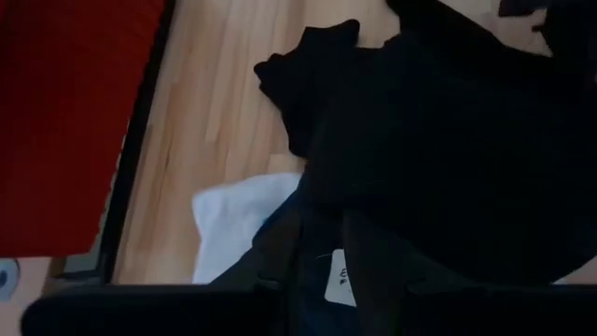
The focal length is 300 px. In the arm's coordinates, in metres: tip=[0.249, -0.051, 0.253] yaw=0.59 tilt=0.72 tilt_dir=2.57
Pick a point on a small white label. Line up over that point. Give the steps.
Small white label: pixel (339, 274)
Going straight down, the gripper lands at: (385, 252)
Error right in the image ≈ -0.038 m
Error up in the image ≈ -0.023 m
Image right, in the arm's axes = (cos(yaw), sin(yaw)) = (cos(0.59), sin(0.59)) = (0.831, 0.556)
Image up, in the arm's axes = (-sin(yaw), cos(yaw)) = (-0.556, 0.831)
Move = error right * image right + error up * image up = -0.038 * (0.831, 0.556) + (-0.023) * (-0.556, 0.831) = (-0.019, -0.040) m
New position = tip + move = (0.249, -0.051) + (-0.019, -0.040) = (0.230, -0.091) m
Length of the move = sqrt((-0.019)^2 + (-0.040)^2) = 0.044 m
Lined up to begin with (within 0.02 m)? 0.044 >= 0.02, so no
